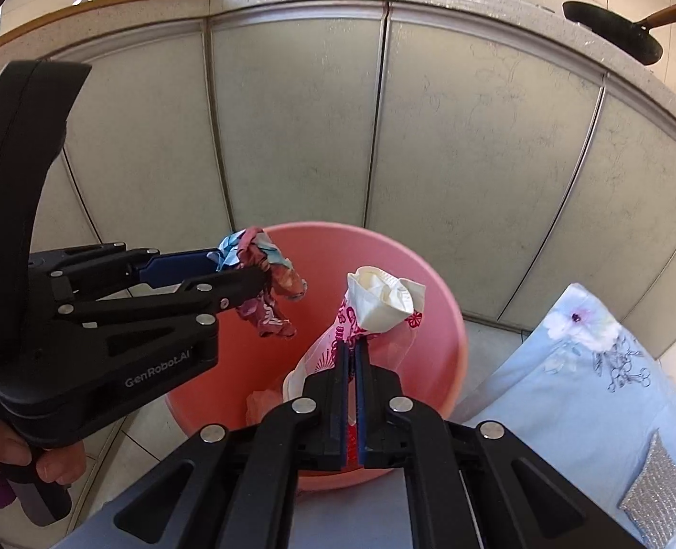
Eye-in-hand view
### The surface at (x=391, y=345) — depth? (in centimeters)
12.7cm

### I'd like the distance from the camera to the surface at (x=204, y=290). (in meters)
0.117m

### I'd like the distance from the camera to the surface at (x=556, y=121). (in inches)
13.9in

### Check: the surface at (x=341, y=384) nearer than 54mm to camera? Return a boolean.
false

